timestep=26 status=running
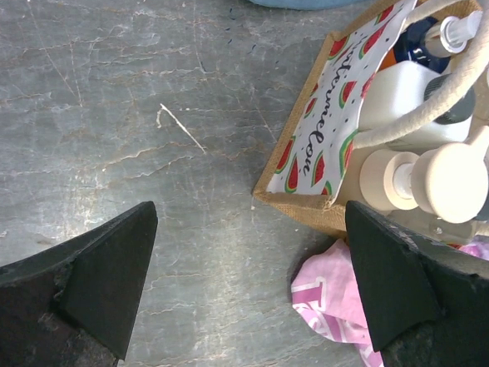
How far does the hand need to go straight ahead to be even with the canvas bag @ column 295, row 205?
6.7 centimetres
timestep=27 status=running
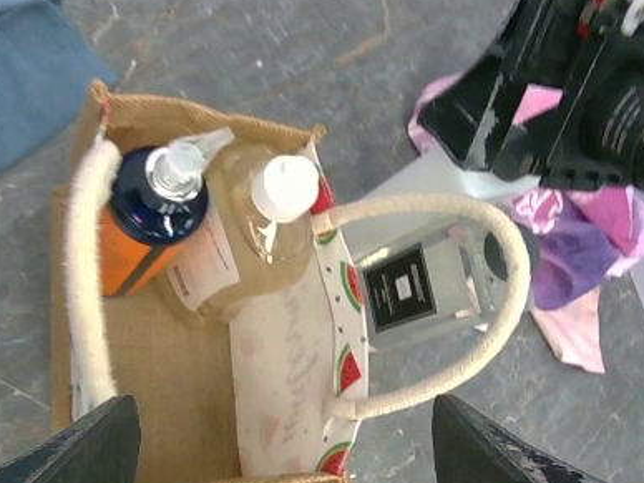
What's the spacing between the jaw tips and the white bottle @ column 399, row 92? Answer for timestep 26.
15.3 centimetres
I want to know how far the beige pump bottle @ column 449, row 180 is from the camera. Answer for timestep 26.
18.6 centimetres
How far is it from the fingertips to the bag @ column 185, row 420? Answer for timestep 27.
32.4 centimetres
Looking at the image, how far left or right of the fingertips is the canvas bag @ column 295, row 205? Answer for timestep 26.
Right 3.7 centimetres
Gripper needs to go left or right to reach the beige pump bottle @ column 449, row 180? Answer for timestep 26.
Right
